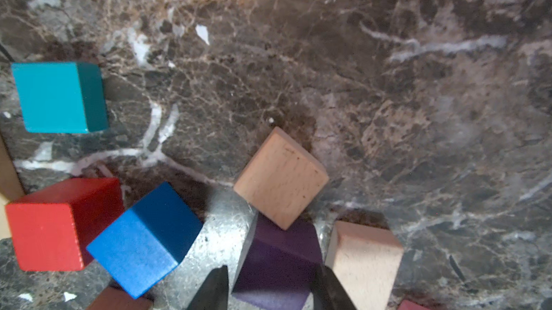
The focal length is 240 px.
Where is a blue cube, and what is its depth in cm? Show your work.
Location: (145, 240)
Opposite edges: (124, 212), (173, 269)
Span in pixels = √((173 − 124)² + (269 − 212)²) = 75 px
Actual span ≈ 2.9 cm
Depth = focal length × actual span ÷ span in pixels = 240 × 2.9 ÷ 75 = 9.3 cm
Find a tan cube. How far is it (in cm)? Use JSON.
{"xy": [282, 178], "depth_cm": 9.8}
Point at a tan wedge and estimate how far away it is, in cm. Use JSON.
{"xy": [363, 265], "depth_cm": 10.9}
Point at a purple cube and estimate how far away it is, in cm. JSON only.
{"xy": [280, 243], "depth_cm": 9.7}
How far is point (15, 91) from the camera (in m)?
0.12
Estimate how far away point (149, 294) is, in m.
0.14
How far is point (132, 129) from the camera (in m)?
0.12
